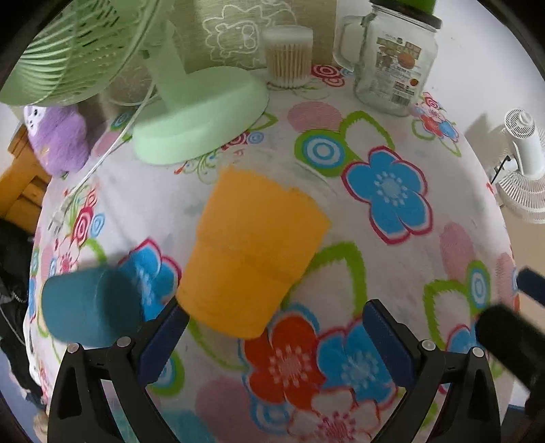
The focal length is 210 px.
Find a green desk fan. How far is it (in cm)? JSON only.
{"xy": [191, 102], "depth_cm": 17.6}
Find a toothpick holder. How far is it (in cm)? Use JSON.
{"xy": [290, 58], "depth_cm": 17.0}
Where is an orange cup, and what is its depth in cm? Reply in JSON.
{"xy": [252, 252], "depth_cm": 9.0}
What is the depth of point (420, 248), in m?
0.135
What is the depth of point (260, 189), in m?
0.092
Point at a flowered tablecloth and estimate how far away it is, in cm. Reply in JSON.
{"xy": [392, 239], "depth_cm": 14.0}
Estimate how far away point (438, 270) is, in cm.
12.8
